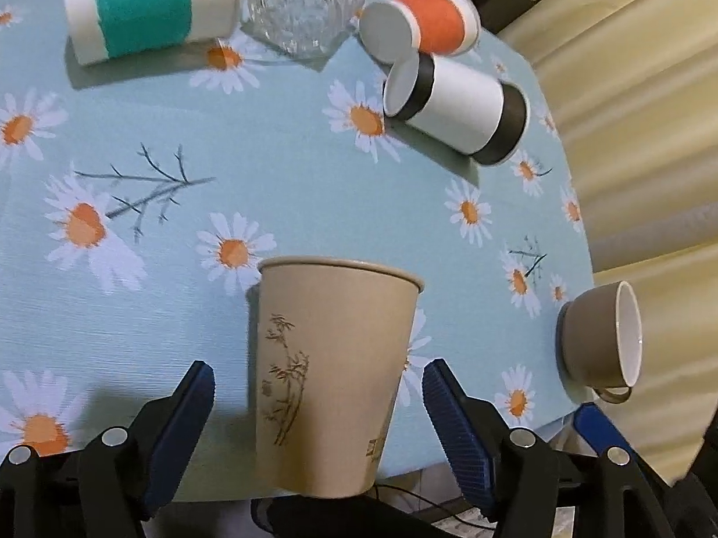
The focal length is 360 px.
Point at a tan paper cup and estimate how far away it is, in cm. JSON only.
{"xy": [331, 379], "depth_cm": 11.7}
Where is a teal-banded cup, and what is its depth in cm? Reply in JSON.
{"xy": [150, 3], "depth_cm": 12.4}
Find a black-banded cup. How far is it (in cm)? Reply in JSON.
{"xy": [458, 110], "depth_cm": 20.8}
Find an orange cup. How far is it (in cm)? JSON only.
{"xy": [426, 28], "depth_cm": 21.6}
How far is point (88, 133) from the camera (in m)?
0.147
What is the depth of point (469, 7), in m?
0.229
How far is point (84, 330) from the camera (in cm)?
13.2
